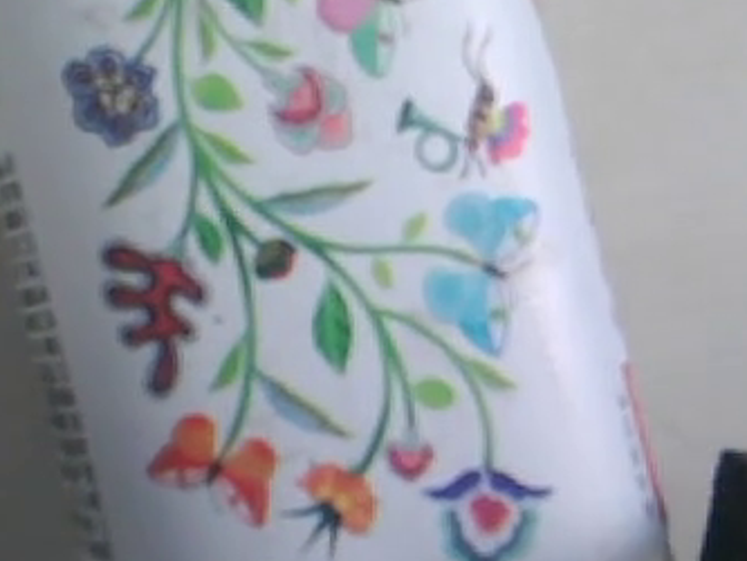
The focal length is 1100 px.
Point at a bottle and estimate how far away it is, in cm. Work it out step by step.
Location: (263, 95)
Endpoints: (29, 327), (579, 191)
Apparent size = √((579 − 29)² + (327 − 191)²) = 567 px
Actual size ≈ 5.6 cm
Distance = focal length × actual size ÷ apparent size = 1100 × 5.6 ÷ 567 = 10.9 cm
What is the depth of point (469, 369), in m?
0.103
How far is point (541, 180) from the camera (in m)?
0.107
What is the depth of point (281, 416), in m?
0.099
